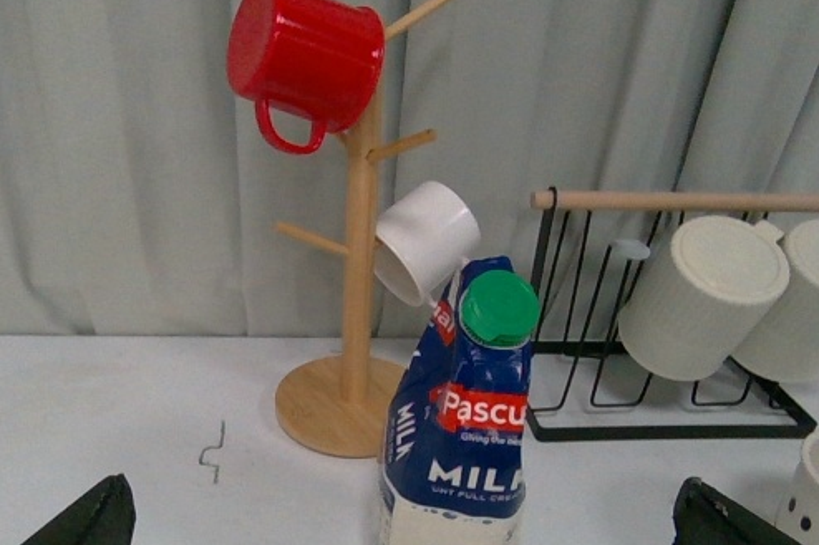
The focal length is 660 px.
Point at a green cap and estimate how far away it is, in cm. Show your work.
Pixel: (499, 307)
Opposite edges: (466, 291), (534, 325)
Size in pixels = √((534 − 466)² + (325 − 291)²) = 76 px
Real size ≈ 3.0 cm
Depth = focal length × real size ÷ size in pixels = 660 × 3.0 ÷ 76 = 26.1 cm
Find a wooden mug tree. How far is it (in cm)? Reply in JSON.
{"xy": [334, 400], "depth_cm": 52.7}
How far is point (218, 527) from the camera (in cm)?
42.8
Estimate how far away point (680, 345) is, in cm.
45.5
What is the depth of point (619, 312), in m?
0.511
